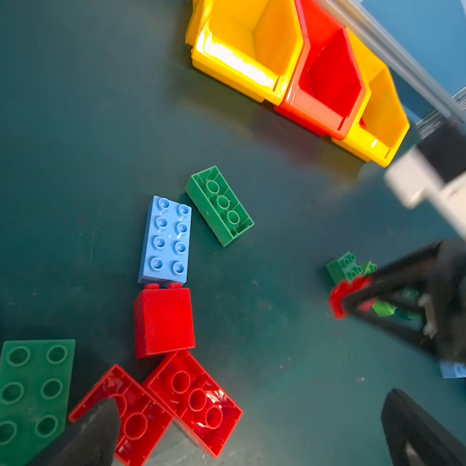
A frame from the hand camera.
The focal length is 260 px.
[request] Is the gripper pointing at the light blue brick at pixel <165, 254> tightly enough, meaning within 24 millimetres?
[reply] No
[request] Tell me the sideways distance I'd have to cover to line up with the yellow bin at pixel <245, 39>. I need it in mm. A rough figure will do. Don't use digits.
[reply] Six millimetres to the right
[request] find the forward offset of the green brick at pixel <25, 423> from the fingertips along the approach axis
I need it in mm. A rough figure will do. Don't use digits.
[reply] Nineteen millimetres
